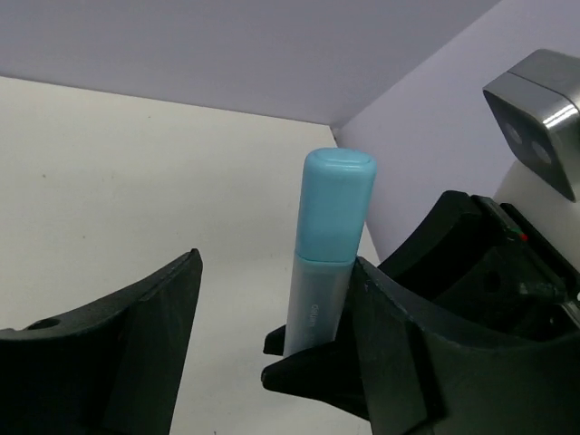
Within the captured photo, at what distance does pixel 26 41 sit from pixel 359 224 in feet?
1.686

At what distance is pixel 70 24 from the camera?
1.405 feet

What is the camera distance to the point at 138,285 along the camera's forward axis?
0.104 m

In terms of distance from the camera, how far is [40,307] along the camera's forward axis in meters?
0.396

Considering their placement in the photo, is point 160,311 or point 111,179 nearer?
point 160,311

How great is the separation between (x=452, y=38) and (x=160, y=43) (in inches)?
21.77

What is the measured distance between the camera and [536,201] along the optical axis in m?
0.138

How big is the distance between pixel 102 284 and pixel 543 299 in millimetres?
460

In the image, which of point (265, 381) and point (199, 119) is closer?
point (265, 381)

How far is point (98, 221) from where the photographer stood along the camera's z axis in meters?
0.468

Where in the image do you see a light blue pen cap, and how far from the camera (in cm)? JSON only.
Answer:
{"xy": [337, 204], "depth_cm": 11.9}

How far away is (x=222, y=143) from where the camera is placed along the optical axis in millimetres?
651

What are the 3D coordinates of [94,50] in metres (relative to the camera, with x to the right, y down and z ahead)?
(-0.262, -0.229, 0.473)

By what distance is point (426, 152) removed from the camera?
29.67 inches

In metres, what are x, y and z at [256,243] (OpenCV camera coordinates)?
(-0.056, 0.040, 0.610)

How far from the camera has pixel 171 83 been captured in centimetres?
57.8

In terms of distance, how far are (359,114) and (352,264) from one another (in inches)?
31.44

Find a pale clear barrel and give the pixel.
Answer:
(313, 304)

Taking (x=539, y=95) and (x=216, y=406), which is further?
(x=216, y=406)
